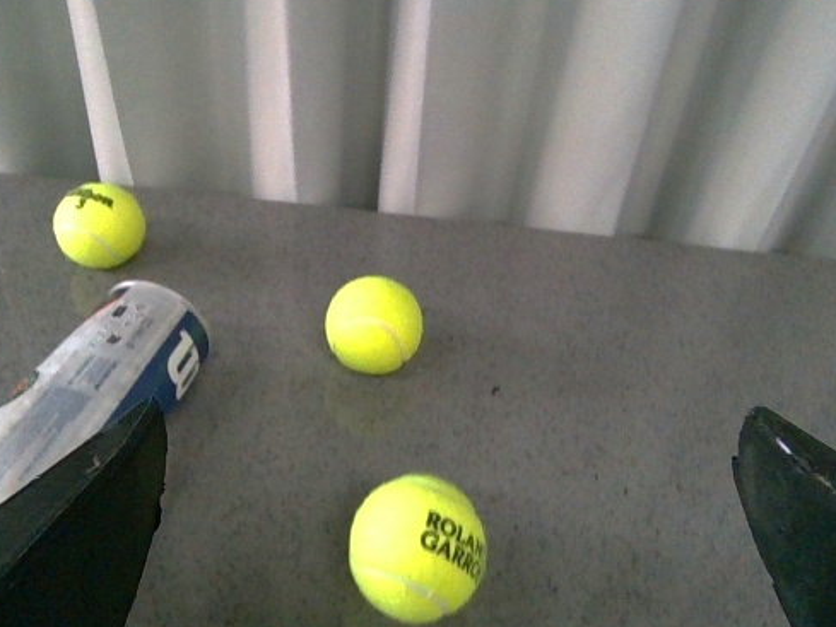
Checking: how far is the tennis ball at 416,530 from my camera right now in metres? -> Depth: 0.31 m.
Find the gripper-frame vertical offset from the pointing axis to the tennis ball at 416,530. I need it in metres. -> The tennis ball at 416,530 is 0.19 m down.
